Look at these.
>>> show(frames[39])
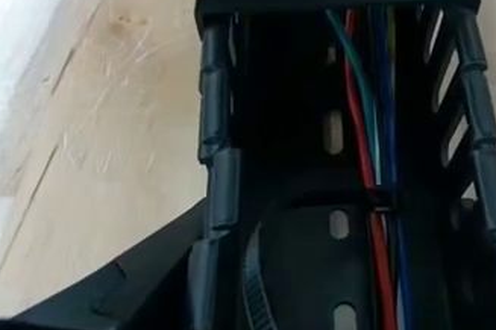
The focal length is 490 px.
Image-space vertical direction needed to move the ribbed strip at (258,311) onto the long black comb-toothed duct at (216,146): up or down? Up
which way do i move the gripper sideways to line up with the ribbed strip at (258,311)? Left
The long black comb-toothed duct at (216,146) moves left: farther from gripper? Yes
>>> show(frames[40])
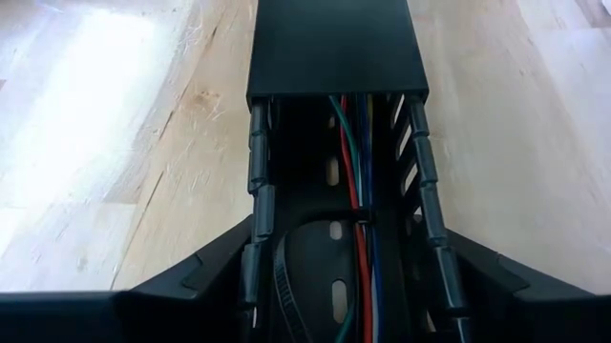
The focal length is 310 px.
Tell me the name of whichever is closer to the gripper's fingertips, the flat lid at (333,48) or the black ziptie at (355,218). The black ziptie
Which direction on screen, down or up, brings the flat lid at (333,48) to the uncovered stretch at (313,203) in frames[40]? Down
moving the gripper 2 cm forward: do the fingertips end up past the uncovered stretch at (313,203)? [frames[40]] Yes
